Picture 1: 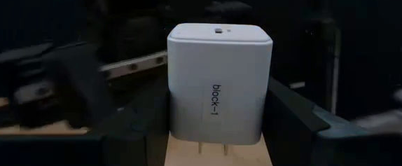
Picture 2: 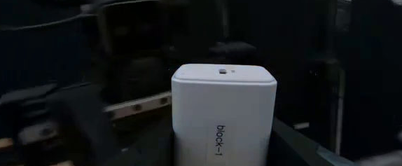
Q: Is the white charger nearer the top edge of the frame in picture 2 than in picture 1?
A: no
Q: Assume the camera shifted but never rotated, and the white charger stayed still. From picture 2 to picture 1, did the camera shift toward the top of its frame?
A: no
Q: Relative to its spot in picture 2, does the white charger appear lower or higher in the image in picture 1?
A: higher
